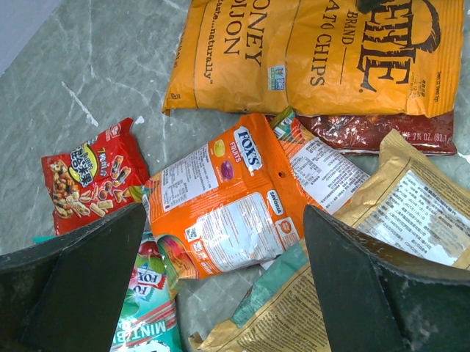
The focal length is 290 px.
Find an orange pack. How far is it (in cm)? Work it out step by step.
Position in the image: (224, 208)
Opposite edges: (154, 234), (292, 171)
Size in the image = sqrt((292 - 154)^2 + (234 - 171)^2) = 152 px
True size ≈ 14.0 cm
Depth = focal length * true size / size in the image = 290 * 14.0 / 152 = 26.7 cm
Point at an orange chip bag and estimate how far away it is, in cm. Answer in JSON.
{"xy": [317, 56], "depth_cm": 26.7}
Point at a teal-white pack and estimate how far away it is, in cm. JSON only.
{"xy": [147, 326], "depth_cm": 26.8}
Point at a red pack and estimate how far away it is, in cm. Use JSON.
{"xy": [87, 181], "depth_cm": 32.9}
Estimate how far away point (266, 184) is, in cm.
24.5
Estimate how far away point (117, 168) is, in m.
0.321
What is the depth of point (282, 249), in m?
0.233
